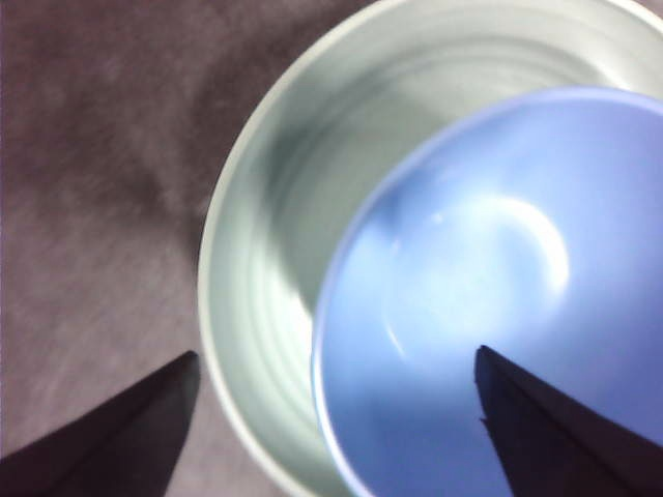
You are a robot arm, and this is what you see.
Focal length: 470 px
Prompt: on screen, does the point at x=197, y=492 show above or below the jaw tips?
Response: In the 2D image, the point at x=197, y=492 is below the jaw tips.

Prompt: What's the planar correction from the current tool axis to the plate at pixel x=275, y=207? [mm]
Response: Shift 23 millimeters left and 29 millimeters up.

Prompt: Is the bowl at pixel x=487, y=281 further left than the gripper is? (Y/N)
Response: N

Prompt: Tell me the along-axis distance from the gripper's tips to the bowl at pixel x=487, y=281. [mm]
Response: Approx. 60 millimeters.

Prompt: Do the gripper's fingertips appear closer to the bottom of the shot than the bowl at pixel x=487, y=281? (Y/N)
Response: Y.

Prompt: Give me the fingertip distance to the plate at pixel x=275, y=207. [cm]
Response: The gap is 6.0 centimeters.

